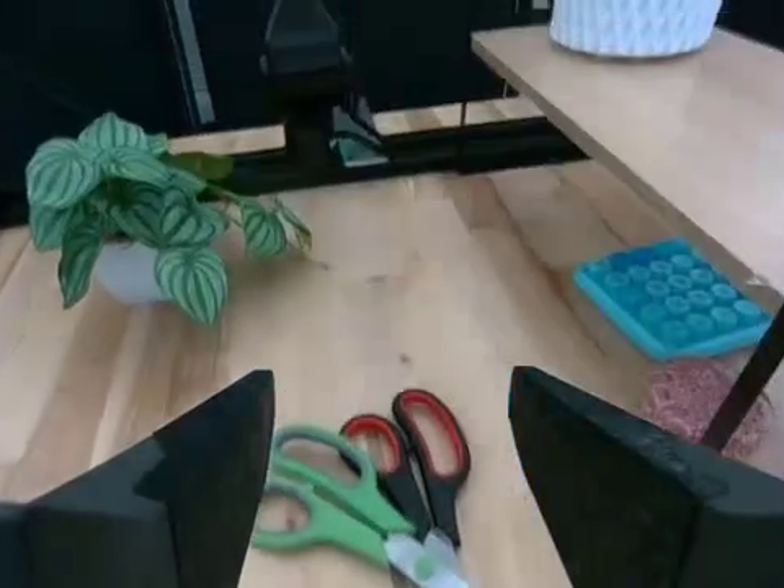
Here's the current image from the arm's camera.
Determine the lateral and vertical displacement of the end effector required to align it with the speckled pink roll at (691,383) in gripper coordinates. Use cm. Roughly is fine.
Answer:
right by 19, down by 9
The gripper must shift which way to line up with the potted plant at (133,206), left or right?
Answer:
left
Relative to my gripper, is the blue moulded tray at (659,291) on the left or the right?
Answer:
right
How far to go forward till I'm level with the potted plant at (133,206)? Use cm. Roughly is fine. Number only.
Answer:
29
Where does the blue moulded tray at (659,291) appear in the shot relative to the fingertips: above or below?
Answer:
above
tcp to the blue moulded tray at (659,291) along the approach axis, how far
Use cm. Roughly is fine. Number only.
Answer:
27
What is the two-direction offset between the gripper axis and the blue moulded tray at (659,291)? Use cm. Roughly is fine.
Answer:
right by 22, down by 7
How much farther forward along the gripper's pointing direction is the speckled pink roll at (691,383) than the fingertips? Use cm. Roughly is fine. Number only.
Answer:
17
